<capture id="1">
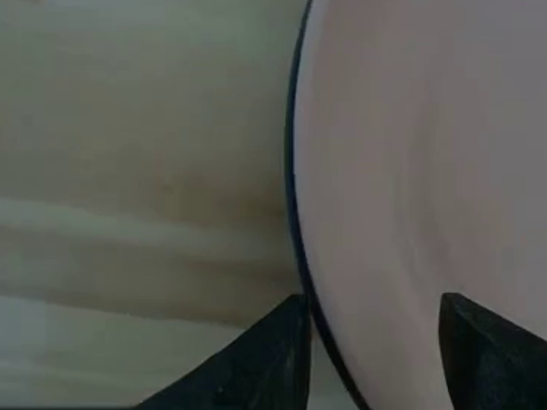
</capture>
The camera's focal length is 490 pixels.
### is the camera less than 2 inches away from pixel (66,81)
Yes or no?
No.

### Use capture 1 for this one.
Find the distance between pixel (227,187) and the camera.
4.8 inches.

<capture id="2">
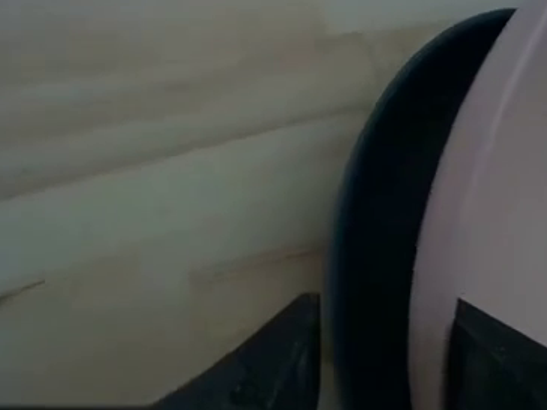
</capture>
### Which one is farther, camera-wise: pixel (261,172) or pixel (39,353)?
Pixel (261,172).

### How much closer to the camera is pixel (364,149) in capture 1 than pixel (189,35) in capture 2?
0.9 inches.

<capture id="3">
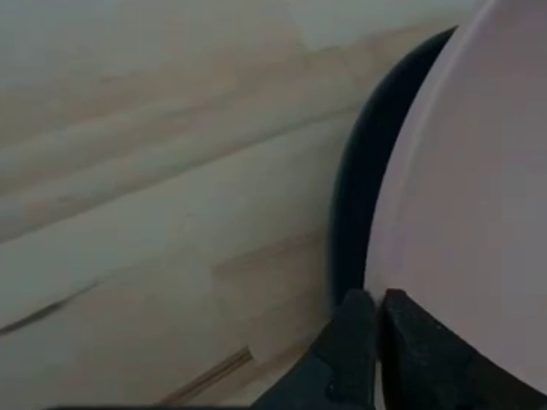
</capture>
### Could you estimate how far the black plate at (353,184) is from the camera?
6.2 inches.

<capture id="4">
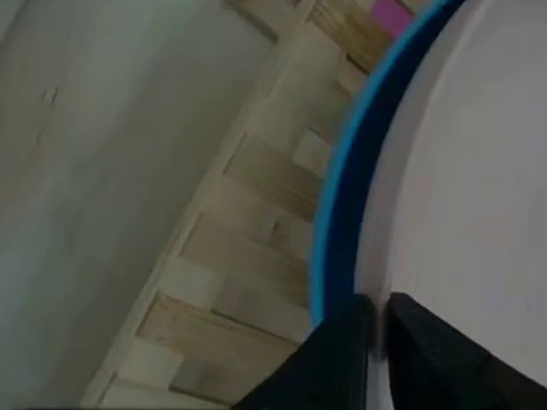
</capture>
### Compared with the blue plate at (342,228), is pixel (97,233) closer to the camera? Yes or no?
No.

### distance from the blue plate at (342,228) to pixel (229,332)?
2.2 inches.

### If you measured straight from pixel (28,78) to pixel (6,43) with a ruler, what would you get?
0.7 inches.

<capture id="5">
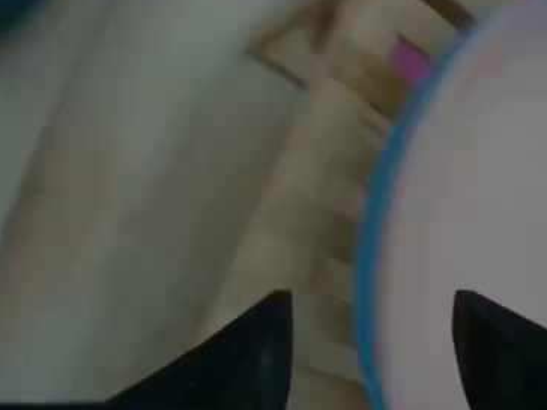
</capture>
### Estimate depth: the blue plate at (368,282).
5.2 inches.

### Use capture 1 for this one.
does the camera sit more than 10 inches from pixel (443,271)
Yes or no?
No.

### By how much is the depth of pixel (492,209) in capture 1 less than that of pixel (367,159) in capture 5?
1.6 inches.

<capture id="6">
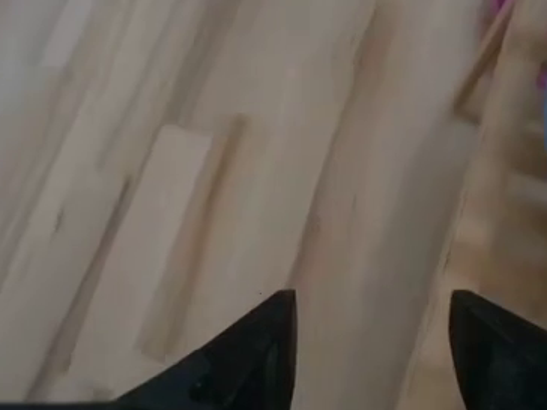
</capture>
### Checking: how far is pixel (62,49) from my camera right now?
17.2 inches.

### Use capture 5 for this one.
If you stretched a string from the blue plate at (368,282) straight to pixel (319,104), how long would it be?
2.5 inches.

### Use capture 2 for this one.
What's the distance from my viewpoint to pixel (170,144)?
5.4 inches.

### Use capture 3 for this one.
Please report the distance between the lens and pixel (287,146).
6.9 inches.

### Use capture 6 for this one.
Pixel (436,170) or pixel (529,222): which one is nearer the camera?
Pixel (529,222).

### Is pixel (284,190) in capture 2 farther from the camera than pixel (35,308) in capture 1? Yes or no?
Yes.

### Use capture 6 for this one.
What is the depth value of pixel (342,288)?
14.3 inches.

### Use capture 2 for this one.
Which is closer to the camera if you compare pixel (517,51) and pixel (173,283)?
Pixel (517,51).

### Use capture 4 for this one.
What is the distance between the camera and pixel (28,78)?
10.9 inches.

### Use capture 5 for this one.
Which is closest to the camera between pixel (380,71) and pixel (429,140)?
Pixel (429,140).

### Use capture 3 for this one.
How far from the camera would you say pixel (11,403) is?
5.4 inches.

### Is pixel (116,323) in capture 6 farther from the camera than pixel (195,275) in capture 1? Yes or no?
Yes.

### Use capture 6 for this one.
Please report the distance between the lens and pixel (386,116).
15.6 inches.

